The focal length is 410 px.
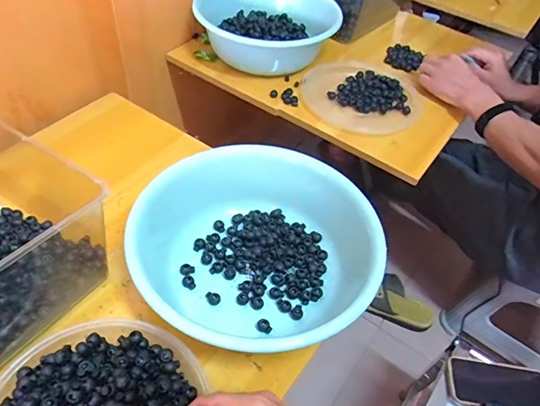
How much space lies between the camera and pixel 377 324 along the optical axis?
1.054 metres

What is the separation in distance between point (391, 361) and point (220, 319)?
66.1cm

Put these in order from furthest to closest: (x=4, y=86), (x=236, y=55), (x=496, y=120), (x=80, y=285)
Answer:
(x=236, y=55)
(x=496, y=120)
(x=4, y=86)
(x=80, y=285)

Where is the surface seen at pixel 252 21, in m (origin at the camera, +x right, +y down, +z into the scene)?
(-0.040, -0.391, 0.939)

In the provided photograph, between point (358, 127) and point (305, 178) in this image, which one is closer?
point (305, 178)

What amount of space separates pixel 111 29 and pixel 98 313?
54.7 cm

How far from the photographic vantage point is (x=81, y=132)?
71.9 cm

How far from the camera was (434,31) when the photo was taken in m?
1.144

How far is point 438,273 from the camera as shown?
1.443 metres

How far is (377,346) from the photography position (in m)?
1.015

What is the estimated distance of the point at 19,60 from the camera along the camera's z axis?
2.224 ft

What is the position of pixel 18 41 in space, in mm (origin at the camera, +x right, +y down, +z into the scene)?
(-399, -252, 663)

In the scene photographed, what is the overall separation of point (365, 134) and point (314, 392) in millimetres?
563

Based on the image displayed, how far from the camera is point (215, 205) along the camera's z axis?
0.601 meters

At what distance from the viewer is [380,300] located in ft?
3.543

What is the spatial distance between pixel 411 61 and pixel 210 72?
1.500 feet

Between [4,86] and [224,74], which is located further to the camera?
[224,74]

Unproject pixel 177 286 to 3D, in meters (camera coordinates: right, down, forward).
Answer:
(-0.122, 0.111, 0.520)

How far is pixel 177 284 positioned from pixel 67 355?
0.155 metres

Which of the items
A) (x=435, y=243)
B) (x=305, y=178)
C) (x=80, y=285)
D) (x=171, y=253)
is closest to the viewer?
(x=80, y=285)

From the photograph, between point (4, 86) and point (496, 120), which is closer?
point (4, 86)

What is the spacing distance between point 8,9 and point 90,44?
144 millimetres

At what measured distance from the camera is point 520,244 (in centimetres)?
83.1
